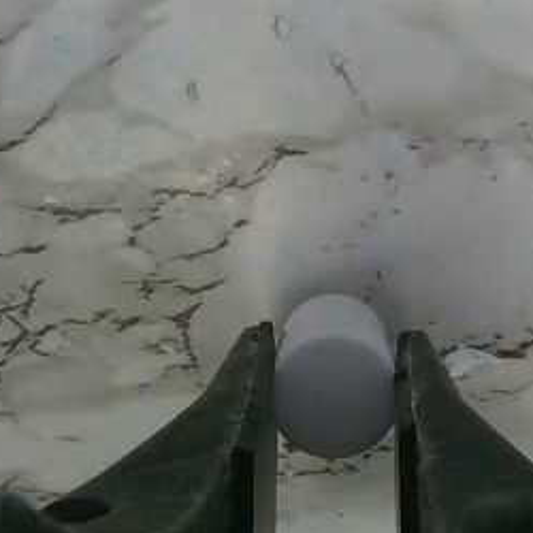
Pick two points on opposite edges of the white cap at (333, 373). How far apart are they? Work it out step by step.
Real size ≈ 2.8 cm
Edge pixels: (333, 295), (333, 459)
Size in the image = 459 - 295 = 164 px
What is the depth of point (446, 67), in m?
0.13
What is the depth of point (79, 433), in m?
0.17
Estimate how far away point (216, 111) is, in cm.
14.0
